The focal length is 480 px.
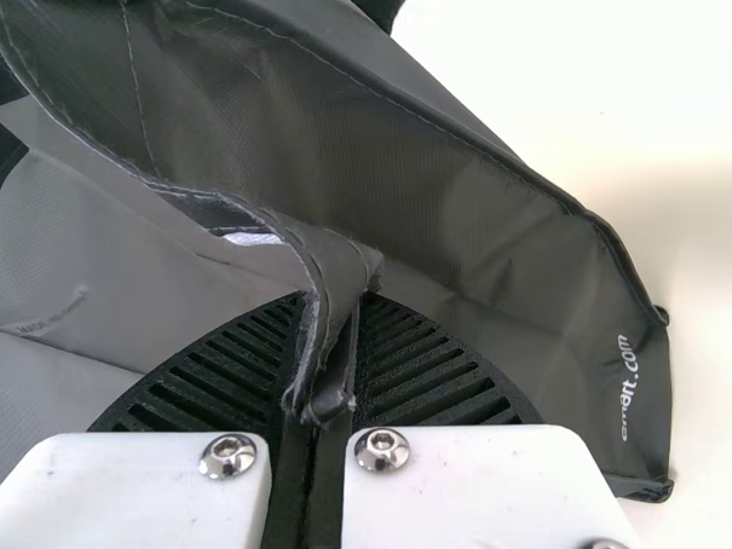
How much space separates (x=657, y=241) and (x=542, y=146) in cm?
15.1

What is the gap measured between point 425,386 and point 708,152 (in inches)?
15.82

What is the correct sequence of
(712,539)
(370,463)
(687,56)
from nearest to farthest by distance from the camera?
(370,463)
(712,539)
(687,56)

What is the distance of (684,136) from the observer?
38.7 cm

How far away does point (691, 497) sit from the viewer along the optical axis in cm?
29.1

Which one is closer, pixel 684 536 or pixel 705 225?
pixel 684 536

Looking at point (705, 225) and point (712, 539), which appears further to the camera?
point (705, 225)

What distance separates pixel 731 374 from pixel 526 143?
274 millimetres

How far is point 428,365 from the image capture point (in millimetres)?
92

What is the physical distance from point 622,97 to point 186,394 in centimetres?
44.6

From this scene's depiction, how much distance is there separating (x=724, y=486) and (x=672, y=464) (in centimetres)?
3.0

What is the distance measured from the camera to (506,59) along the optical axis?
43.3 centimetres

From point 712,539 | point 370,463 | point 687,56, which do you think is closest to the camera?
point 370,463

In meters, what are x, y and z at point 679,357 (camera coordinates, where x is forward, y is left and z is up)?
(0.325, -0.218, -0.058)

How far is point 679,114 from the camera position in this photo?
1.290ft

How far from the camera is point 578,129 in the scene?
1.473 feet

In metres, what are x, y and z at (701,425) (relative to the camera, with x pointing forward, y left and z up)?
(0.302, -0.216, -0.097)

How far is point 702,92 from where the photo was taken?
1.190 ft

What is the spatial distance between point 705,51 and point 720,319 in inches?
7.45

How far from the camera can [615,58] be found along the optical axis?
37.3 cm

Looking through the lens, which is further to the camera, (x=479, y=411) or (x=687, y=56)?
(x=687, y=56)

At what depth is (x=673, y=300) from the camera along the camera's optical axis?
1.124 ft

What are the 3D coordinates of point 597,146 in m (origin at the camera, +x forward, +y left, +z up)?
(0.430, -0.211, 0.117)
